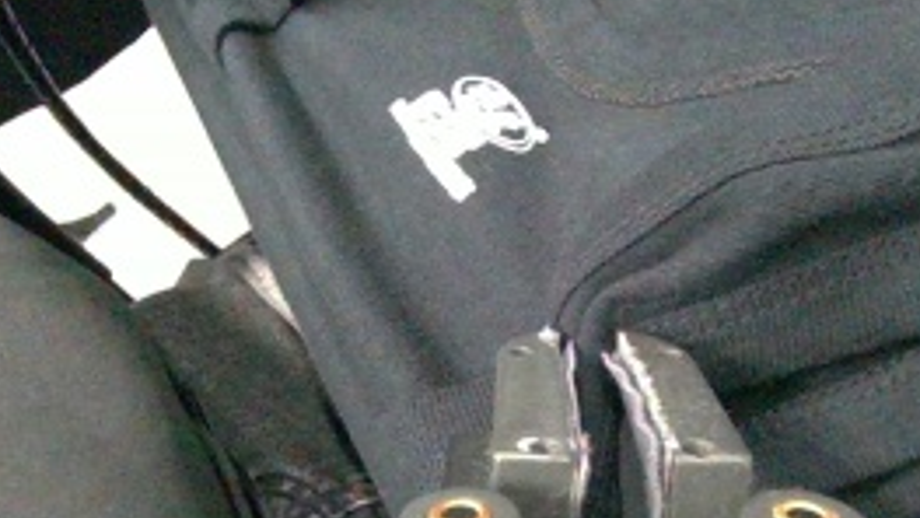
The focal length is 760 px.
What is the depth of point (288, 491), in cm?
20.6
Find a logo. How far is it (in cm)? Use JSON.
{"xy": [470, 117], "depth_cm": 15.7}
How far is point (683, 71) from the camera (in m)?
0.14
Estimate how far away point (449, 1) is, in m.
0.17
